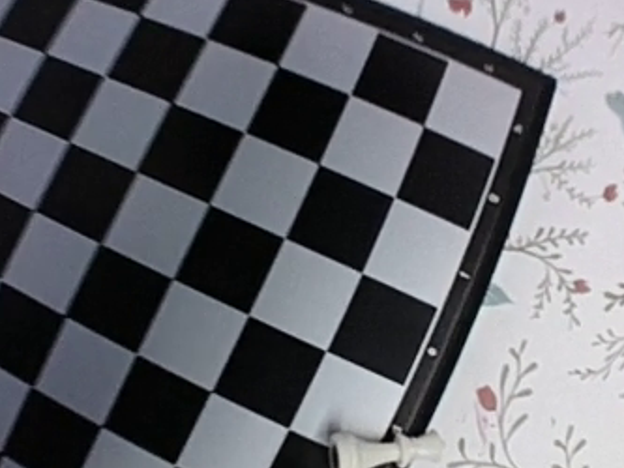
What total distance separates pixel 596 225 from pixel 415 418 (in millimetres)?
114

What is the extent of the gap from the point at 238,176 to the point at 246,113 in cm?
2.6

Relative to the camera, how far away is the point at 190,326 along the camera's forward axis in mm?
232

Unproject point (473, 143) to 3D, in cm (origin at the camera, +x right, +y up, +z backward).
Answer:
(6.4, 3.5, -24.7)

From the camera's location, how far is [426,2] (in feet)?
0.906

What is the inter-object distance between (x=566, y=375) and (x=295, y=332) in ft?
0.379

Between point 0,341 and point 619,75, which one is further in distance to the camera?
point 619,75

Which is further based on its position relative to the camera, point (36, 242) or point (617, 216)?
point (617, 216)

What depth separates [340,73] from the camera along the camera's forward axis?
25.1 cm

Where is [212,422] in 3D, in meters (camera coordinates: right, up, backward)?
(-0.035, -0.069, -0.226)

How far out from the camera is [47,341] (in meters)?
0.230

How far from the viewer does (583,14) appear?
0.277 m

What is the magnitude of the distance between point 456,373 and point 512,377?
2.4 centimetres

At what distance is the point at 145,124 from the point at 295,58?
0.217 ft

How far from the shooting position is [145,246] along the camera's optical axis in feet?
0.778

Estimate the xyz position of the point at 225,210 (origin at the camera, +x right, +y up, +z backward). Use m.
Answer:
(-0.033, 0.009, -0.240)

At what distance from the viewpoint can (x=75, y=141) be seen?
9.62 inches

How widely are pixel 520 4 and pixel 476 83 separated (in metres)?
0.060

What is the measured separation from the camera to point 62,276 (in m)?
0.235

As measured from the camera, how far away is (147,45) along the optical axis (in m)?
0.253
